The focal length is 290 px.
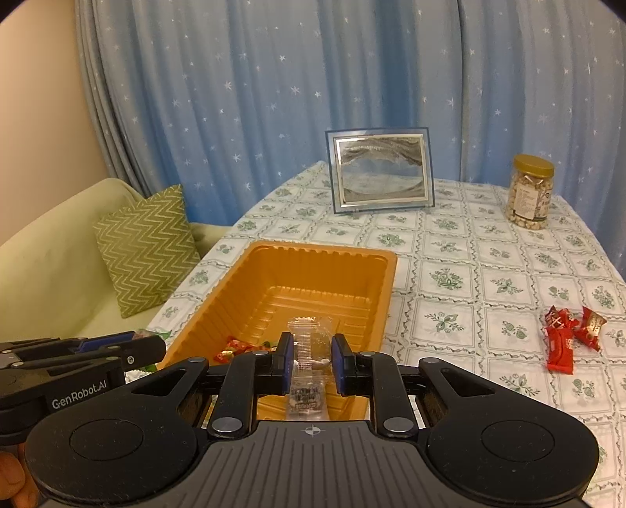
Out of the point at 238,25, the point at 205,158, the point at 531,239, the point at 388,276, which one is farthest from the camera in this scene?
the point at 205,158

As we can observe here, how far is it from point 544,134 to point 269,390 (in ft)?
2.970

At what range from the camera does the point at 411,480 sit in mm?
40

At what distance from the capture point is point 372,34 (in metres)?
0.590

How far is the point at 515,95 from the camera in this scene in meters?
0.558

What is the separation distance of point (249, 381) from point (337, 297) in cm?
34.4

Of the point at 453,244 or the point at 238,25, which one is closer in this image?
the point at 453,244

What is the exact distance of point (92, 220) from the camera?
93.1 cm

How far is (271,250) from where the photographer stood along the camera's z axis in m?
0.426

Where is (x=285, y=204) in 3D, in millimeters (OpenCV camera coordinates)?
(-66, -160, 690)

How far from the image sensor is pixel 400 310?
0.381 metres

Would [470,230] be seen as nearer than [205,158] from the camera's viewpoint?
Yes

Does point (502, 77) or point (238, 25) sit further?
point (238, 25)

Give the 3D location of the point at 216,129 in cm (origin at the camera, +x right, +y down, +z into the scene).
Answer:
(-34.5, -51.1, 93.0)

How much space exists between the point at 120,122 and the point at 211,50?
59.0 cm

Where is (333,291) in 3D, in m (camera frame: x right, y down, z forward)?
(0.030, 0.030, 0.422)

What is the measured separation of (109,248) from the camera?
34.25 inches

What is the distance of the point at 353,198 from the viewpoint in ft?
1.925

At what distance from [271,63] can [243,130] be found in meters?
0.256

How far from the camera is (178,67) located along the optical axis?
0.820 meters

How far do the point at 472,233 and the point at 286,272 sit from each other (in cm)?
36.0

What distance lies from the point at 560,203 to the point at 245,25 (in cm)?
105.6

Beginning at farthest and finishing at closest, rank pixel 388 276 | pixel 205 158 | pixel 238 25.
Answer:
1. pixel 205 158
2. pixel 238 25
3. pixel 388 276
